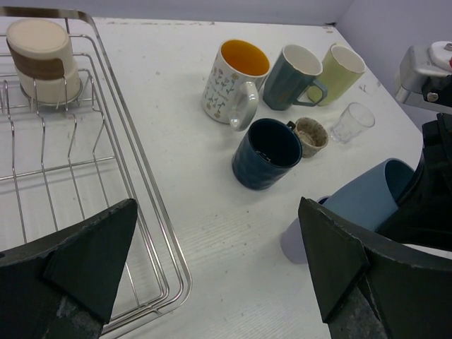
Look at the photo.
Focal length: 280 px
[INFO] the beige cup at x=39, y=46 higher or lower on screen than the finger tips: higher
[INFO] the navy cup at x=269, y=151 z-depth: 0.48 metres
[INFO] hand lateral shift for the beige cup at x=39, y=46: 0.21 metres to the left
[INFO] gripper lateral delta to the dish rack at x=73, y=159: 0.21 metres to the left
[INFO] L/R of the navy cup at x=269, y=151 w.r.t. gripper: right
